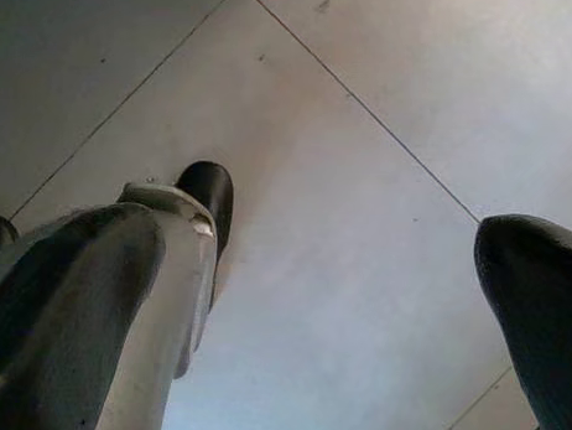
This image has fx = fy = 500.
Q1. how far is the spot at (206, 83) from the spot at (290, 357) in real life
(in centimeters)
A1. It's about 36.1 cm.

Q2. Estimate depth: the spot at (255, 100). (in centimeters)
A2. Close to 61.6 cm.

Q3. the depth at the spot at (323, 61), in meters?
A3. Around 0.616 m.

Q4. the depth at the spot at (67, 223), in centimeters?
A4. It's 8.4 cm away.

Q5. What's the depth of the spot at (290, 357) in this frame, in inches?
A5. It's 25.6 in away.

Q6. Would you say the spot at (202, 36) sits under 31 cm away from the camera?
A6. no

